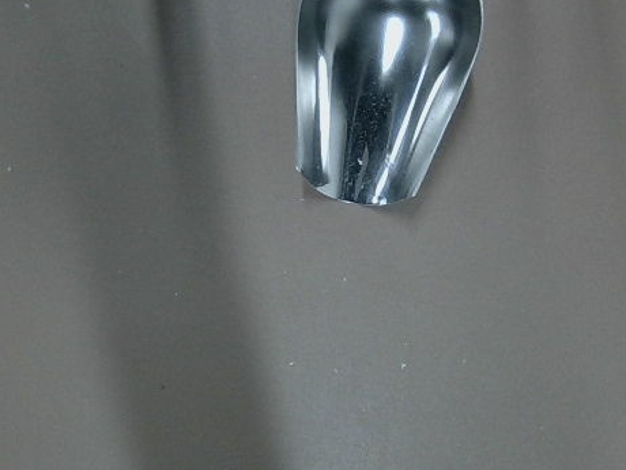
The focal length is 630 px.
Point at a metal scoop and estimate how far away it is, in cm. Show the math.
Pixel: (389, 21)
Edges: (298, 43), (474, 58)
Apparent size = √((474 − 298)² + (58 − 43)²) = 177 px
Real size ≈ 9.3 cm
Distance = focal length × real size / apparent size = 630 × 9.3 / 177 = 33.1 cm
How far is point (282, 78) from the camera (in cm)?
36.5
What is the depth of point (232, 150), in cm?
36.8
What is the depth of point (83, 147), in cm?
36.9
